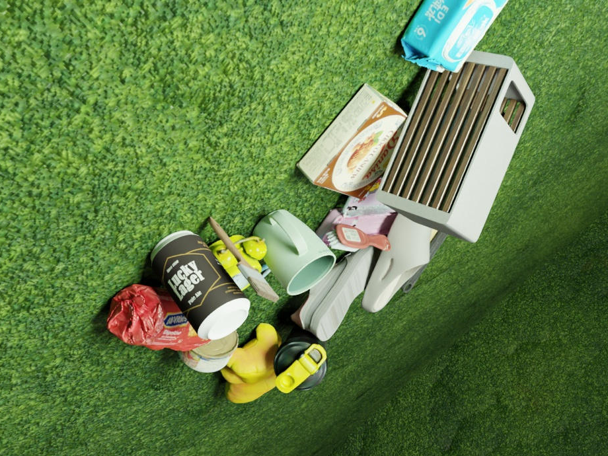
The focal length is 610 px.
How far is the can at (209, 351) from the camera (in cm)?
93.2
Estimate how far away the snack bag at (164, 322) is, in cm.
80.8
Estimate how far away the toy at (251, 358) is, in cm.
117.4
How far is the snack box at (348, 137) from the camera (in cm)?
84.2
